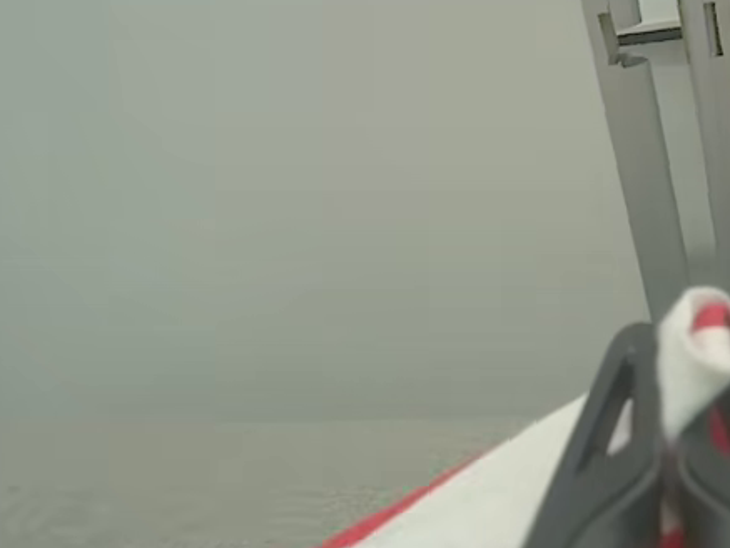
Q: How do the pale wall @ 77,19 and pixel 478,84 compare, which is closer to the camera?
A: Pixel 478,84 sits closer.
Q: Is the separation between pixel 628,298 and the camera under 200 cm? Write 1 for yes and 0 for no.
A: 1
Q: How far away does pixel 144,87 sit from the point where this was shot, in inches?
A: It's about 30.1 in away.
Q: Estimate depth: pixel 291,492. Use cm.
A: Depth: 40.3 cm.
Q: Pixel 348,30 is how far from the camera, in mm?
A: 647 mm from the camera.
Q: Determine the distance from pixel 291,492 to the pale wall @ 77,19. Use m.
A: roughly 0.504 m
